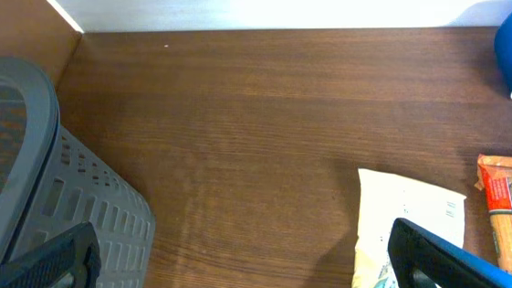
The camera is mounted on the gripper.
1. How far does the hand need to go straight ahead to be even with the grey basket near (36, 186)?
Something like 6.7 centimetres.
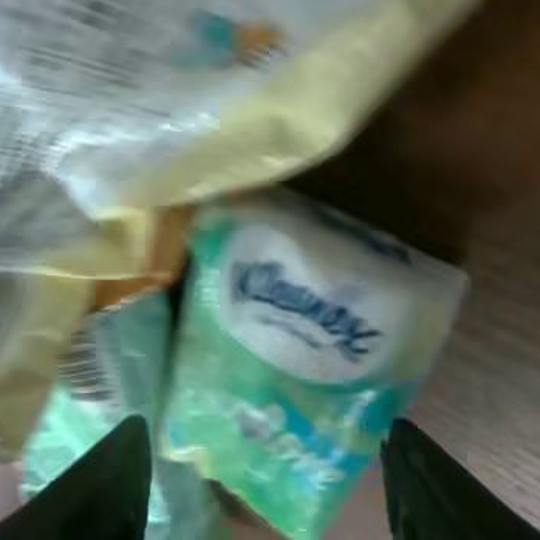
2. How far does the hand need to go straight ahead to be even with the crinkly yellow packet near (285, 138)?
Something like 1.5 centimetres.
